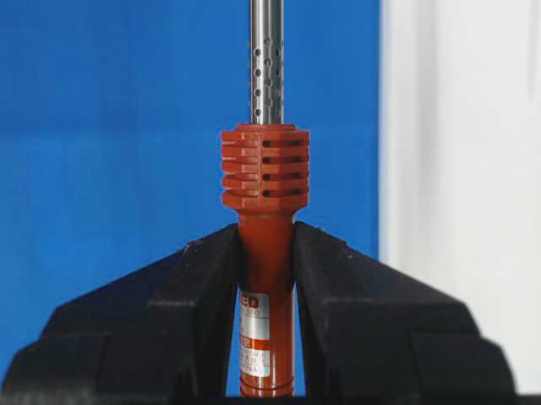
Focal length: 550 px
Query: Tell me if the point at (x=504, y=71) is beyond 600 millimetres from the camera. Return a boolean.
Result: False
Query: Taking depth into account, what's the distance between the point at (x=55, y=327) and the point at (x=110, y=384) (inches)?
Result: Approx. 0.6 inches.
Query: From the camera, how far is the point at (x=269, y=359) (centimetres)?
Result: Approx. 15.4 centimetres.
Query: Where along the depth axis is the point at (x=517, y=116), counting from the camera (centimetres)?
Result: Approx. 30.1 centimetres.
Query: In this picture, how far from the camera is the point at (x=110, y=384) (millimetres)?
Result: Approx. 69 millimetres.
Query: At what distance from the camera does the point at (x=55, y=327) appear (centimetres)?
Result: Approx. 8.0 centimetres.
